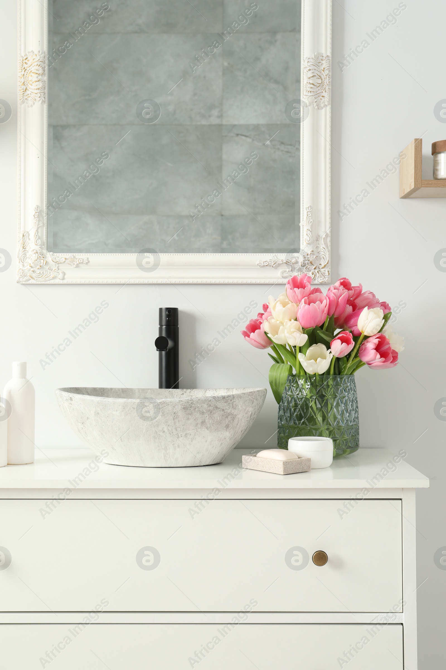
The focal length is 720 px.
<question>please estimate depth for the stone vessel sink
(A) 1.31 meters
(B) 0.92 meters
(C) 0.65 meters</question>
<answer>(A) 1.31 meters</answer>
<question>In this image, is the white pump bottle at pixel (21,417) narrower than 0.03 meters?
(A) No
(B) Yes</question>
<answer>(A) No</answer>
<question>the textured glass vase broader than 0.1 meters
(A) Yes
(B) No</question>
<answer>(A) Yes</answer>
<question>Before I go further, how long is the white cream jar?
(A) 0.33 meters
(B) 0.17 meters
(C) 0.09 meters</question>
<answer>(C) 0.09 meters</answer>
<question>how long the stone soap dish in real life
(A) 0.08 meters
(B) 0.13 meters</question>
<answer>(B) 0.13 meters</answer>
